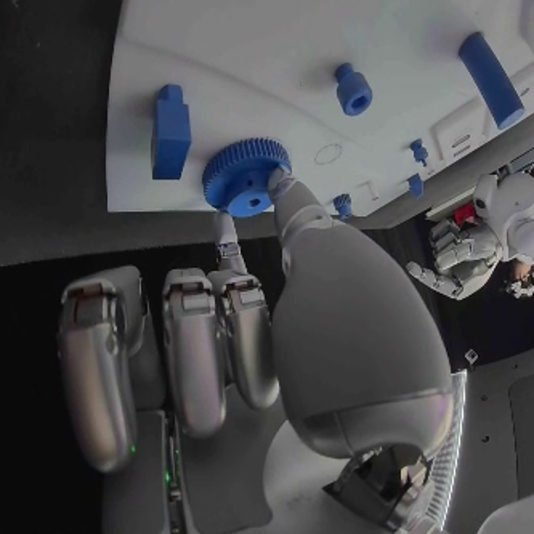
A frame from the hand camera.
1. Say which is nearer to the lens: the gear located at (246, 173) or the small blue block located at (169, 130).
Should be the small blue block.
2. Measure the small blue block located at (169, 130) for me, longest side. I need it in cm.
around 3.1 centimetres
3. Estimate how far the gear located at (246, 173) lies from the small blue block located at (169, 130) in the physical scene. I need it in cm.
I'd say 6.5 centimetres.
